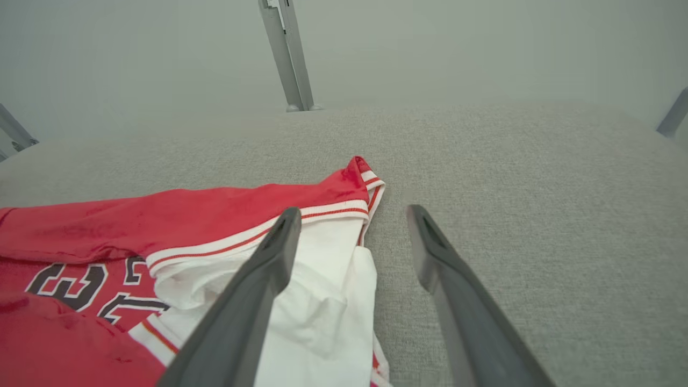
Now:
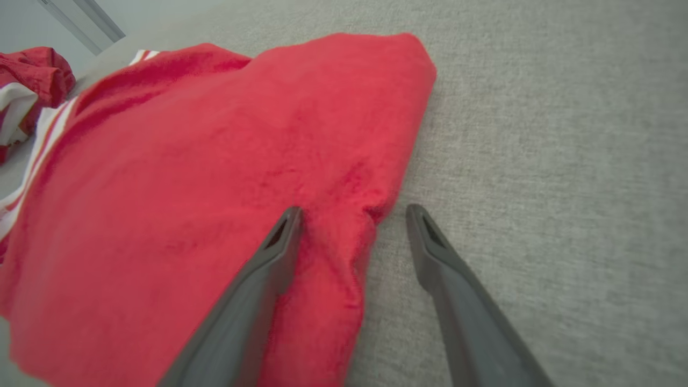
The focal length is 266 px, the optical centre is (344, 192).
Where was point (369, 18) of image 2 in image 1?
[241, 150]
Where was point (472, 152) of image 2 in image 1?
hidden
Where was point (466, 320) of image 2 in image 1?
on the gripper
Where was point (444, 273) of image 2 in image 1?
on the gripper
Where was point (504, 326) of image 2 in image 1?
on the gripper
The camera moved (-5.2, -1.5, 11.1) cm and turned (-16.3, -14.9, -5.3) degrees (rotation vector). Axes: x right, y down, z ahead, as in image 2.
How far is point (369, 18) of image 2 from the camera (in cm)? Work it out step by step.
Match in image 1: (241, 150)
Lens distortion: small
Without the rotation = (241, 150) rotated by (16.3, 14.9, 5.3) degrees = (317, 65)
Parallax in x = 317 - 369 = -52 px
Pixels from centre = 317 - 344 = -27 px
Depth = (focal length * move right - pixels from centre * move ahead) / parallax = (266 * (-5.2) - (-27) * 11.1) / (-52) = (-1383.2 - (-299.7)) / (-52) = -1083.5 / (-52) = 20.8 cm
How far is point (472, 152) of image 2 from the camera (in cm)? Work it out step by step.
Match in image 1: hidden, so can't triangulate
Depth by eye ~ 11.4 cm
